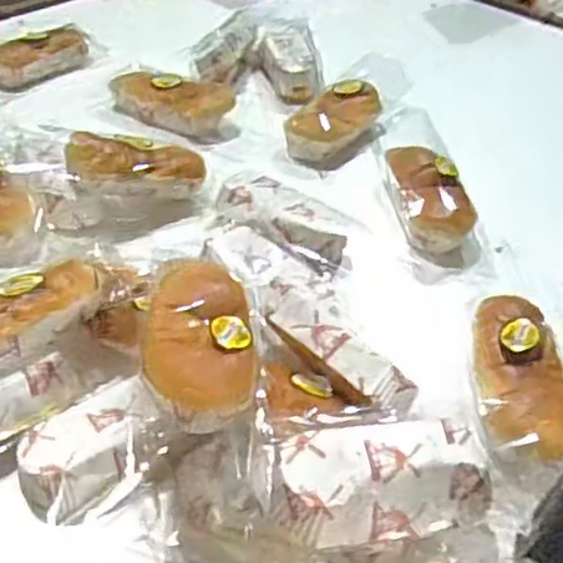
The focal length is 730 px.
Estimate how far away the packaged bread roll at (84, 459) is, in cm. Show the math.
Edges: (25, 501), (169, 419)
Actual size ~ 11.7 cm
Apparent size = sqrt((169 - 25)**2 + (501 - 419)**2) = 166 px
Distance = focal length * actual size / apparent size = 730 * 11.7 / 166 = 51.5 cm
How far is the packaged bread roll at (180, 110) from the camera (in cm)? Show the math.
Edges: (109, 83), (233, 107)
Actual size ~ 15.4 cm
Apparent size = sqrt((233 - 109)**2 + (107 - 83)**2) = 126 px
Distance = focal length * actual size / apparent size = 730 * 15.4 / 126 = 89.2 cm
